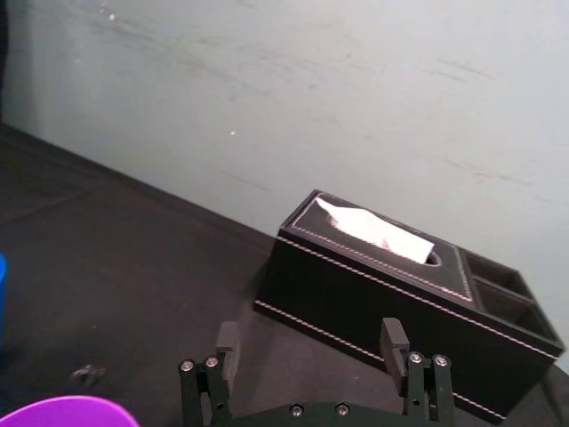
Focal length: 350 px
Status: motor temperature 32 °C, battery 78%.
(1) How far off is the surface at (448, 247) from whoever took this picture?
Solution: About 36.7 cm.
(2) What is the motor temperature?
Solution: 32 °C
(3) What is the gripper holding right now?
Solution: Nothing
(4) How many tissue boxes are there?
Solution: One
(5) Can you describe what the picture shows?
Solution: A black tissue box with white stitching sits on a dark surface against a pale wall, with an open gripper in front of it and parts of a purple and a blue object at the left.
